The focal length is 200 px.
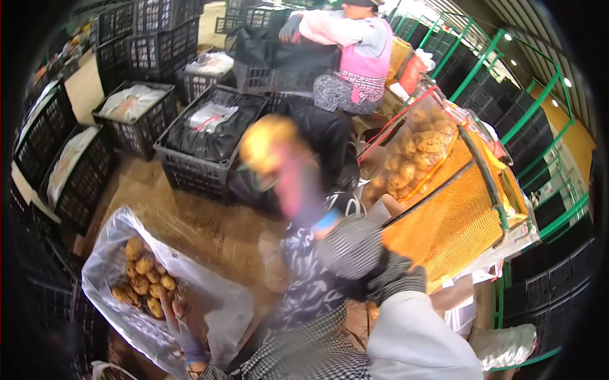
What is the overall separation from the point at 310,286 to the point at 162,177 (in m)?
0.903

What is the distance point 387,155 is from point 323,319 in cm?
60.1

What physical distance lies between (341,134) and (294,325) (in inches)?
32.29

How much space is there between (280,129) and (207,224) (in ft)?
2.194

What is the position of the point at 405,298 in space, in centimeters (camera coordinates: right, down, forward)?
(14.2, 15.2, 23.0)

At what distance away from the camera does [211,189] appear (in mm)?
756

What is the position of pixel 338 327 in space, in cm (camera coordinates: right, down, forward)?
(7.4, 32.4, 38.9)

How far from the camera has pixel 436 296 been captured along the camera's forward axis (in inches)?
29.44

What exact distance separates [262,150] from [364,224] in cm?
19.2

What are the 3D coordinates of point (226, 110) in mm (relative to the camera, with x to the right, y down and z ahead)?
(-374, -379, 777)

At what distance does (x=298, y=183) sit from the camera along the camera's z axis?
284 mm

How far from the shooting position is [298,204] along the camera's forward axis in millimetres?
289

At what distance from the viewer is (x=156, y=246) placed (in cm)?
41.9

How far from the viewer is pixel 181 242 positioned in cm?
69.6

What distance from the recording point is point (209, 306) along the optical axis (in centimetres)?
60.1

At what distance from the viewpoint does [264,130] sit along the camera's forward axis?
25.9 centimetres

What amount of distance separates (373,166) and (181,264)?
29.78 inches

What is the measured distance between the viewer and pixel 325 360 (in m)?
0.308
